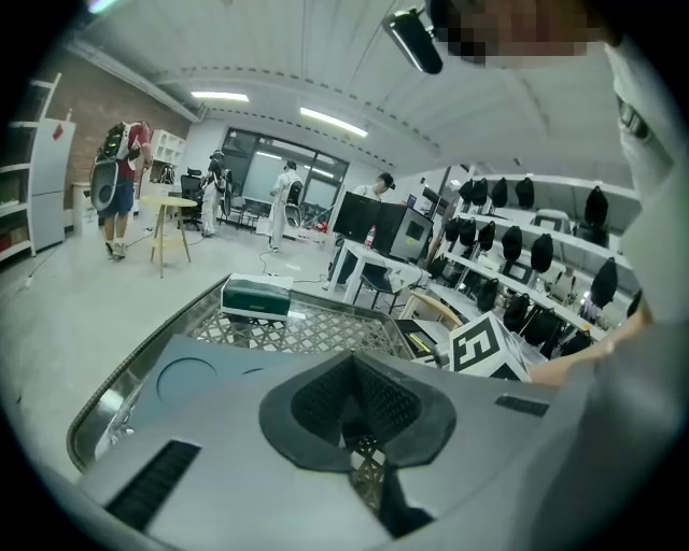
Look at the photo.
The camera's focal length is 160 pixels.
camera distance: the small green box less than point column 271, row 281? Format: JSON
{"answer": true}
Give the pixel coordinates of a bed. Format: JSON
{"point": null}
